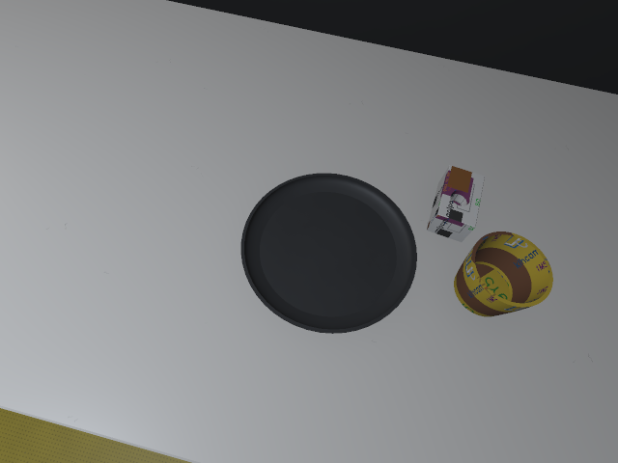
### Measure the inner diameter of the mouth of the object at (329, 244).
~19.6 centimeters.

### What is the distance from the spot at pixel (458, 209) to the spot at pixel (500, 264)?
~7.9 centimeters.

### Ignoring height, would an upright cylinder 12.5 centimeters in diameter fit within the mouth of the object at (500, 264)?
Nope.

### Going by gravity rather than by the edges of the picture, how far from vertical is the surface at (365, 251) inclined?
~90°.

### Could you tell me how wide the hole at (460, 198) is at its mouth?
~2.2 centimeters.

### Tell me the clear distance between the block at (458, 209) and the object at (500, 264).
~2.4 centimeters.

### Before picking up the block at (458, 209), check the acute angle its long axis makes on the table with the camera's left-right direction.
~70°.

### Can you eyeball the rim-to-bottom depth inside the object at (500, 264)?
~6.0 centimeters.

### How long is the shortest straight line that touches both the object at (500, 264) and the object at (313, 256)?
~4.6 centimeters.

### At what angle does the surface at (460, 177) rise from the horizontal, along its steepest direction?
~0°.

